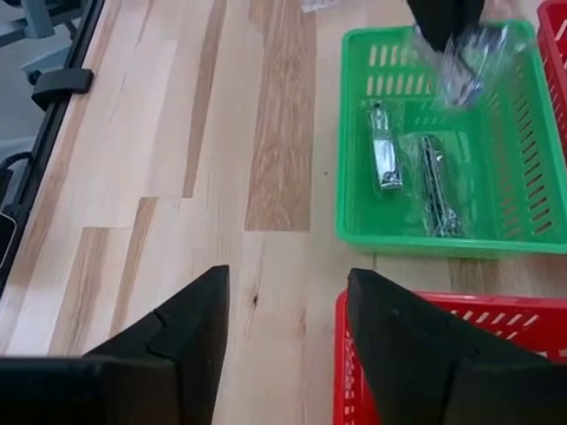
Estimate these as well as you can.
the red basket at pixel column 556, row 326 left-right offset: Right by 0.133 meters
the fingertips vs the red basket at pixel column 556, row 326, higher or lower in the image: Higher
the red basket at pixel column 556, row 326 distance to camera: 0.179 meters
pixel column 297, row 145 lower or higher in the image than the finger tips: Higher
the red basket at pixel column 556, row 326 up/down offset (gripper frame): Down by 0.056 meters
